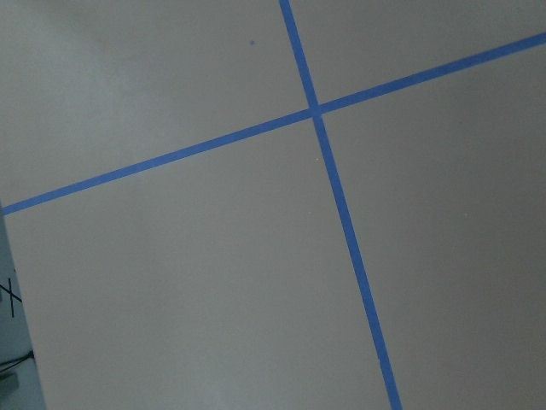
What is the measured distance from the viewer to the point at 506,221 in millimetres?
370

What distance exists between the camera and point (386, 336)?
1.285 feet

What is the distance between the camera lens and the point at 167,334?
0.44 meters

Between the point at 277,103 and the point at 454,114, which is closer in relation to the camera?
the point at 454,114

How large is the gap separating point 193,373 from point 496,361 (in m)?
0.31

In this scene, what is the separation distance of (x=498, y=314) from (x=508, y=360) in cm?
4.3

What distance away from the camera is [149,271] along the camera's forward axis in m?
0.45

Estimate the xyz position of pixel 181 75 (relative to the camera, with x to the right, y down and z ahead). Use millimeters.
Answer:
(-102, -146, 440)

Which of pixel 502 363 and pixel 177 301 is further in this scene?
pixel 177 301

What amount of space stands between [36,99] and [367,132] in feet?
1.30

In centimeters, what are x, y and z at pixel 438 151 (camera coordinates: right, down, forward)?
(16.0, -5.3, 38.3)

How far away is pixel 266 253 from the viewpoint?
41.8cm

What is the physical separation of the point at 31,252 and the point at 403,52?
47.8 cm

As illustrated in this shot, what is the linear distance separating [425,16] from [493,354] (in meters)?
0.33

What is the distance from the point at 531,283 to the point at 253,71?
1.121 feet

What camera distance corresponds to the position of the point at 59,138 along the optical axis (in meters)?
0.47

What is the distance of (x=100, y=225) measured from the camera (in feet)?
1.51

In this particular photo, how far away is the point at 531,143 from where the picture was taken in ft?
1.20

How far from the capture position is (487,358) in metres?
0.37

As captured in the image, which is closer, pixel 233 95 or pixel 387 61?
pixel 387 61

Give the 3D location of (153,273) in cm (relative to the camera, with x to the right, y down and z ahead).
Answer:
(-13.4, 7.5, 44.5)
